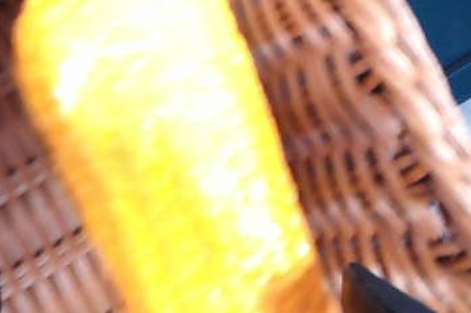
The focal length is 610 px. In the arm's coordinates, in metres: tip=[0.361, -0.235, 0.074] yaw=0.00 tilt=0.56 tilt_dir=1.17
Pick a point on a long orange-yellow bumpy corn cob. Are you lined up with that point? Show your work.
Long orange-yellow bumpy corn cob: at (183, 232)
Going straight down, the gripper lands at: (178, 283)
Offset right in the picture ≈ -0.001 m
Offset up in the picture ≈ 0.011 m
Picture right, in the arm's axes = (cos(yaw), sin(yaw)) = (cos(0.00), sin(0.00)) = (1.000, 0.000)
Picture up, in the arm's axes = (-sin(yaw), cos(yaw)) = (0.000, 1.000)
Move = offset right × picture right + offset up × picture up = -0.001 × (1.000, 0.000) + 0.011 × (0.000, 1.000) = (-0.001, 0.011) m
Goal = tip + move = (0.361, -0.235) + (-0.001, 0.011) = (0.360, -0.224) m
Length of the move = √((-0.001)² + 0.011²) = 0.011 m
Lined up (within 0.02 m)? 0.011 < 0.02, so yes
